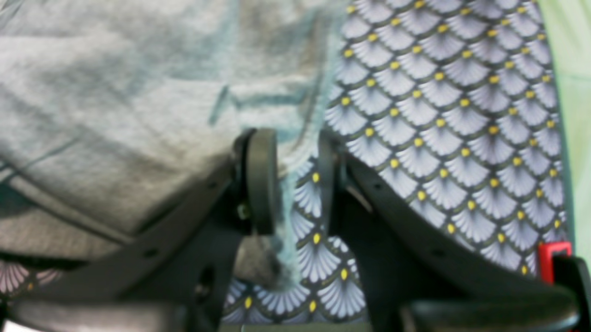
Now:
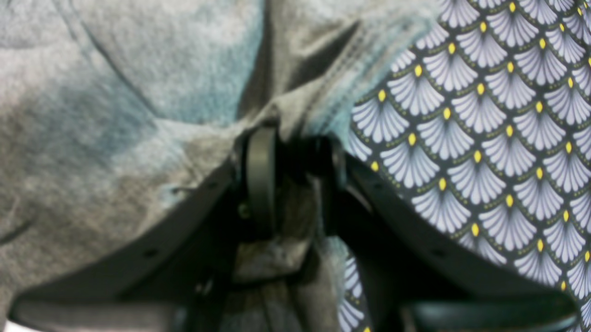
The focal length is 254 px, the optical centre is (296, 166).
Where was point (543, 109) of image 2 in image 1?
[468, 104]
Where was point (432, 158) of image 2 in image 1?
[385, 145]
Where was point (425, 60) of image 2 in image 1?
[374, 74]
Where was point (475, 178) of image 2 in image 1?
[419, 157]
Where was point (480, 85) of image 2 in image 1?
[415, 91]
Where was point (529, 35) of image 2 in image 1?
[454, 49]
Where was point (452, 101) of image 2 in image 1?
[397, 103]
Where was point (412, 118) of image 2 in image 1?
[367, 117]
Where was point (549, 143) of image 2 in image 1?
[475, 129]
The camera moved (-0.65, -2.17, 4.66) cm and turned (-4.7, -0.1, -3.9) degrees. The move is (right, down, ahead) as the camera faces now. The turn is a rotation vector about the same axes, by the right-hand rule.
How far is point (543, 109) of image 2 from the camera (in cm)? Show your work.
Match in image 1: (468, 104)
Lens distortion: small
Corrected for the turn = (468, 104) rotated by (4.7, 0.1, 3.9) degrees = (477, 94)
Parallax in x = 477 − 543 = -66 px
Pixels from centre = 477 − 296 = 181 px
Depth = (focal length × move right − pixels from centre × move ahead) / parallax = (254 × (-0.65) − 181 × 4.66) / (-66) = (-165.1 − 843.46) / (-66) = -1008.56 / (-66) = 15.3 cm
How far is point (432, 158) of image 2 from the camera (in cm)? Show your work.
Match in image 1: (385, 145)
Lens distortion: small
Corrected for the turn = (385, 145) rotated by (4.7, 0.1, 3.9) degrees = (388, 130)
Parallax in x = 388 − 432 = -44 px
Pixels from centre = 388 − 296 = 92 px
Depth = (focal length × move right − pixels from centre × move ahead) / parallax = (254 × (-0.65) − 92 × 4.66) / (-44) = (-165.1 − 428.72) / (-44) = -593.82 / (-44) = 13.5 cm
